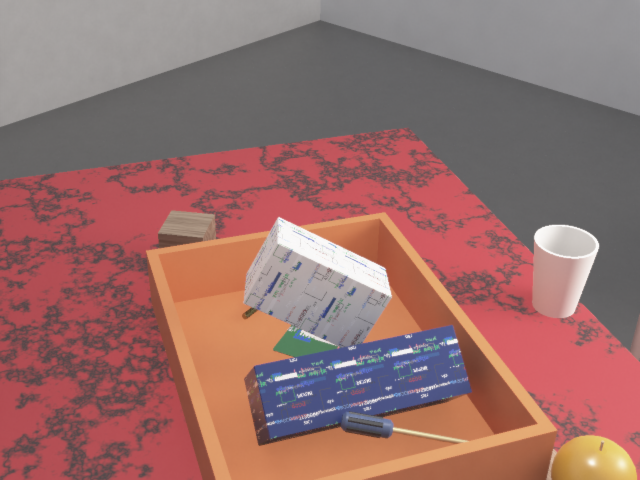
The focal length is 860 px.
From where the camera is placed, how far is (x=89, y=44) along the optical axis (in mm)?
3707

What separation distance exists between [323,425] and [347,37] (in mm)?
3959

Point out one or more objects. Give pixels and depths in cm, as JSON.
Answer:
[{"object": "screwdriver", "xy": [383, 428], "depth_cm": 77.6}]

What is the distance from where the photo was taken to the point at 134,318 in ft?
3.309

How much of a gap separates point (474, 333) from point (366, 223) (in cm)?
24.3

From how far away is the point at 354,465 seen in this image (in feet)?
2.675

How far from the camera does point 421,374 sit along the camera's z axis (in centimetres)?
82.3

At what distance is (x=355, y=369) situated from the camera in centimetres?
81.0

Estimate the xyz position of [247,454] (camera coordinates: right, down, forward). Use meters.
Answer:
(-0.070, 0.207, 0.825)

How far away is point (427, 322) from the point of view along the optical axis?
972mm

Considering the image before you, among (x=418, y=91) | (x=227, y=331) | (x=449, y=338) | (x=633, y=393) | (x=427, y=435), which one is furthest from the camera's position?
(x=418, y=91)

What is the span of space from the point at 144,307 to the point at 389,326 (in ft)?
0.963

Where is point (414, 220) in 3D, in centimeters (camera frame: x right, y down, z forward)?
(13.3, -2.8, 121.0)

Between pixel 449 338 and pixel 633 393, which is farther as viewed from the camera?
pixel 633 393

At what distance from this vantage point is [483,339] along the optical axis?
86.6 cm

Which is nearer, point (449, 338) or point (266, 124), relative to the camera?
point (449, 338)

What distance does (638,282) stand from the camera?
104.41 inches

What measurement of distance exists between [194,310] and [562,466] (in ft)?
1.519
